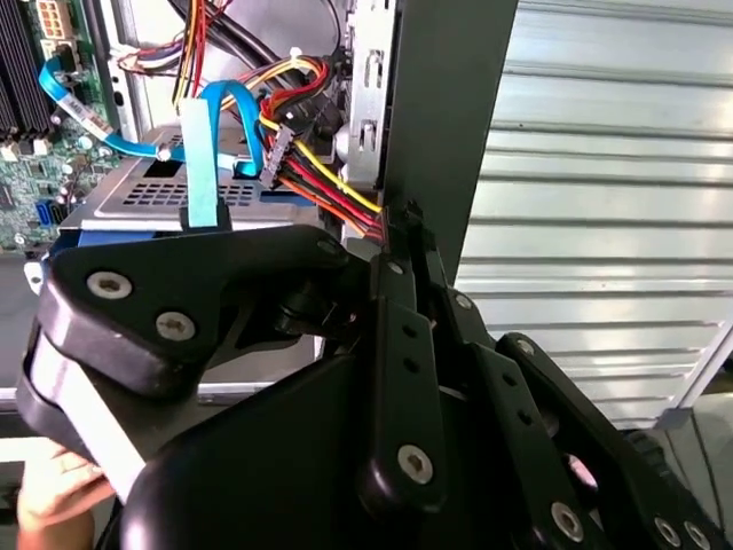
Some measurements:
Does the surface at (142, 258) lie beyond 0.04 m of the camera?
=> Yes.
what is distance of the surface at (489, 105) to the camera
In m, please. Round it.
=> 0.15 m.
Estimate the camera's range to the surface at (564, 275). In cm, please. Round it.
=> 43 cm.
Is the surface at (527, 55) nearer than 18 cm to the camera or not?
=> No.
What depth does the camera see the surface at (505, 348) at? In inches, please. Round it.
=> 5 in.
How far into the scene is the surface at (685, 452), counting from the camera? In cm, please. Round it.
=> 70 cm.
